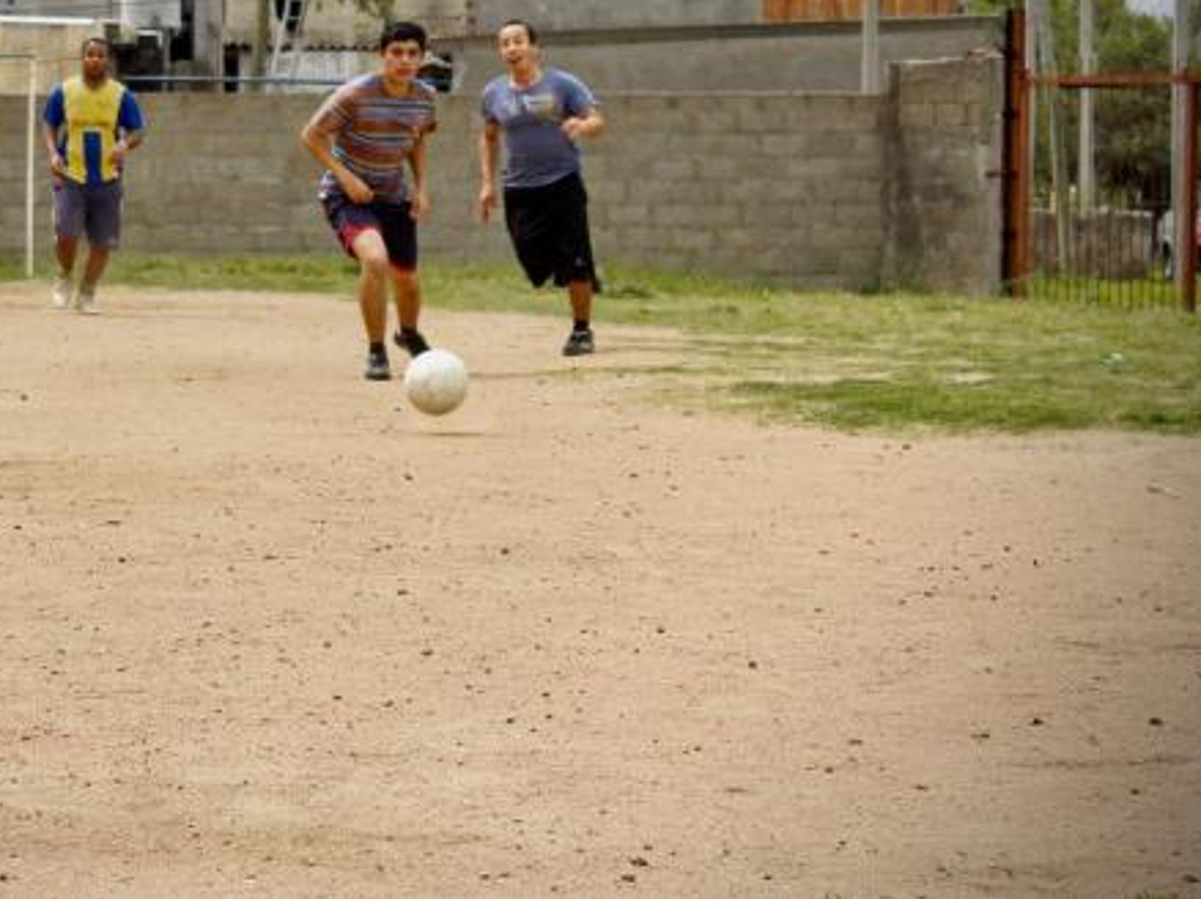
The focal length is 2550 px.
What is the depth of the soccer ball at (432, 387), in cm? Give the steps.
Opposite edges: (436, 348), (436, 417)
True size ~ 30.9 cm
Size in the image = 417 - 348 = 69 px
Depth = focal length * true size / size in the image = 2550 * 30.9 / 69 = 1142.0 cm
